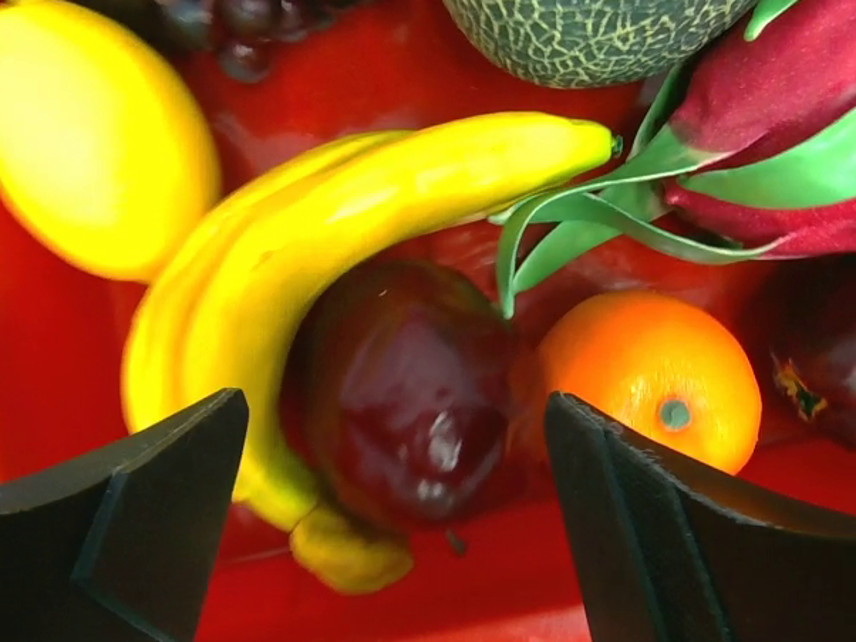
Query: To swap the melon and the yellow lemon, which way should someone at the camera slide the yellow lemon, left or right?
Result: right
Query: If this photo were printed on clear film and viewed from the front, would the yellow lemon be on the right or left of the dark red apple?
Result: left
Query: If a cover slid in from the right edge of the image, would the melon be hidden before or after the dragon fruit at (785, 100)?
Result: after
Query: Would a gripper moving from the dark red apple to the dragon fruit at (785, 100) need to go leftward in the frame?
Result: no
